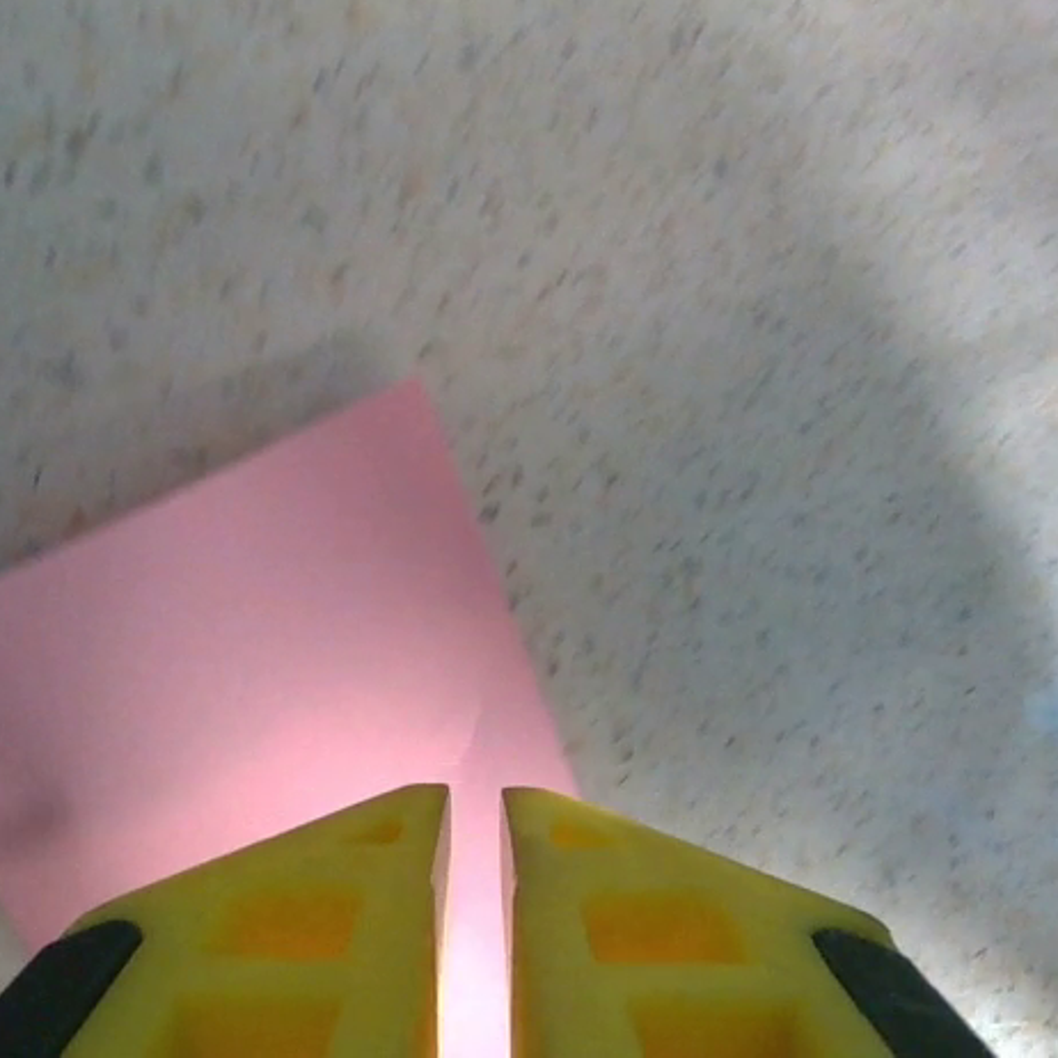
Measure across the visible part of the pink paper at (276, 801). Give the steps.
Real span ≈ 9.7 cm
Endpoints: (15, 924), (532, 682)
Span in the image = sqrt((532 - 15)^2 + (924 - 682)^2) = 571 px
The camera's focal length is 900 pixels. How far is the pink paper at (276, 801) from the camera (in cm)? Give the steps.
Distance from the camera = focal length * real span / span in the image = 900 * 9.7 / 571 = 15.3 cm
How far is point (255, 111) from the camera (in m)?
0.161
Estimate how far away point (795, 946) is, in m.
0.062
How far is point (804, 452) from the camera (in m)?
0.227
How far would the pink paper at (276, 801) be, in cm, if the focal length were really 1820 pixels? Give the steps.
Distance from the camera = focal length * real span / span in the image = 1820 * 9.7 / 571 = 30.9 cm
